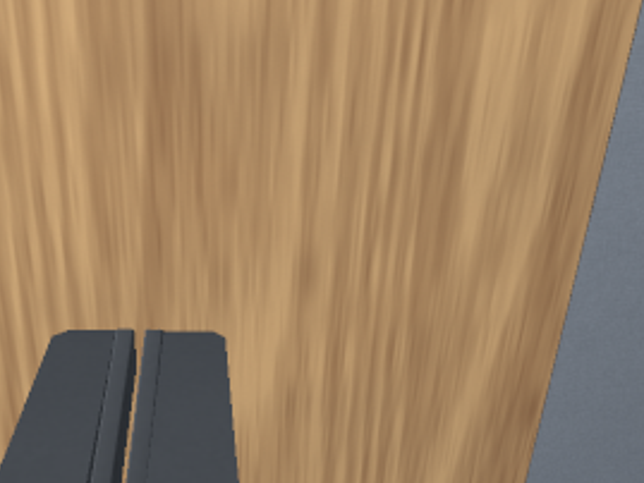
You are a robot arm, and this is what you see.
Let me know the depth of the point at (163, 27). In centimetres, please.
25.8
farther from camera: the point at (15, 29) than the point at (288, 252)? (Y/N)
N
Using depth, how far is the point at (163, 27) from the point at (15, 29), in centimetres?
4.0
